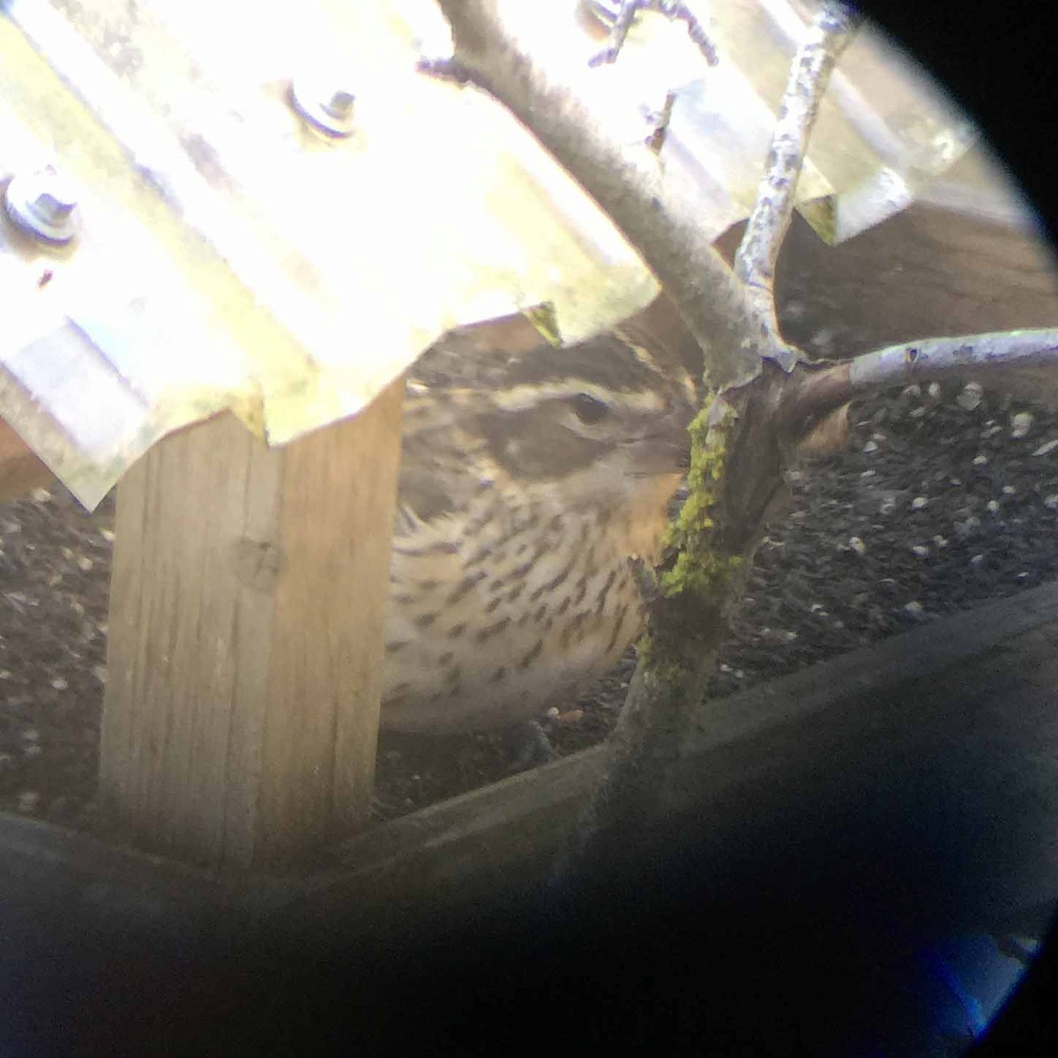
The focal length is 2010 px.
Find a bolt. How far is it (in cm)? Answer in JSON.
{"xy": [324, 108], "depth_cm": 37.9}
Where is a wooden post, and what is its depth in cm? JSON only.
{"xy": [248, 638], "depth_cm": 39.1}
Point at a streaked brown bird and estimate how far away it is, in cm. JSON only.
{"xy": [528, 514], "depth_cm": 54.3}
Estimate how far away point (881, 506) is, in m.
0.544
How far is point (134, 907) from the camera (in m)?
0.378
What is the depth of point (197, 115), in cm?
36.8
